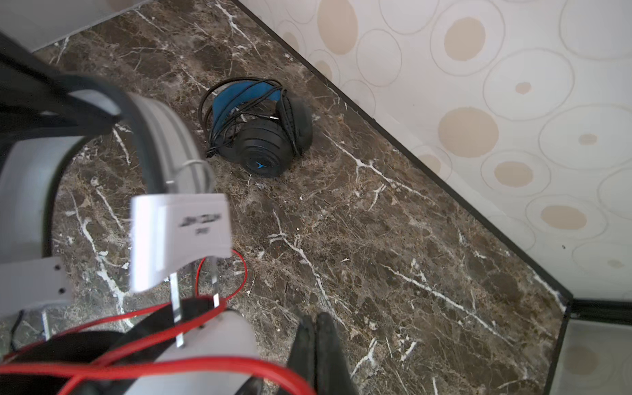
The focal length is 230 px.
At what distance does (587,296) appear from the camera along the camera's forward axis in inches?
19.02

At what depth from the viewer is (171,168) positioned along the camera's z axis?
9.9 centimetres

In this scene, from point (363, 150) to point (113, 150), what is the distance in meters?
0.477

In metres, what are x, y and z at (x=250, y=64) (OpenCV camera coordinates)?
(-0.151, -0.287, 0.525)

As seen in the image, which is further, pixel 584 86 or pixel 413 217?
pixel 413 217

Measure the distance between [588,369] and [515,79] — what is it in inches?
20.77

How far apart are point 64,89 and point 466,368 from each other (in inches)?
22.90

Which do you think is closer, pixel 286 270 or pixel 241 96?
pixel 286 270

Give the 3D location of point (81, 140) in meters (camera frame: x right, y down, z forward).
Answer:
(-0.147, -0.034, 0.144)

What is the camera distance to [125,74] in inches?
18.16

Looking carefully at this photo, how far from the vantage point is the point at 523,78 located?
0.335 metres

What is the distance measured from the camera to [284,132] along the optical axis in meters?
0.379

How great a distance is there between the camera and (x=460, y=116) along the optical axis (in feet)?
1.414

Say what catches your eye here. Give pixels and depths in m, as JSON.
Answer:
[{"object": "black headphones", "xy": [262, 135], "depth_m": 0.360}]

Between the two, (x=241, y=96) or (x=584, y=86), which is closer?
(x=584, y=86)

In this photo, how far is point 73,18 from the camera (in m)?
0.502

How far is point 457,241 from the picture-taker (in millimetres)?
473

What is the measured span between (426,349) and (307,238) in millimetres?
270
